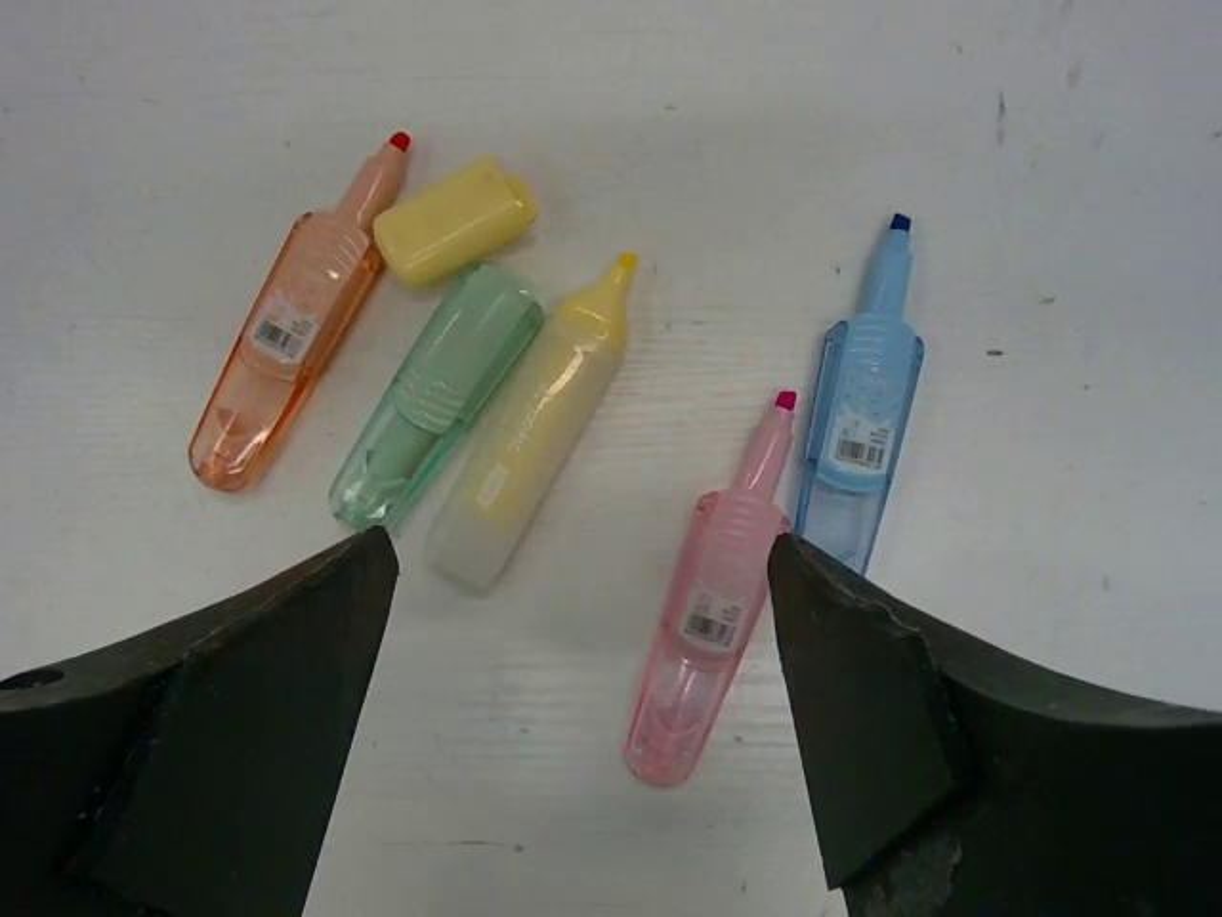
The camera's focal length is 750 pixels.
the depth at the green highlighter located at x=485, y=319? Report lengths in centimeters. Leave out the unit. 21
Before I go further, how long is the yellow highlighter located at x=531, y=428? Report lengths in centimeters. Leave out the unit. 11
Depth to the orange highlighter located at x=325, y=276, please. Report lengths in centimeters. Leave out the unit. 21
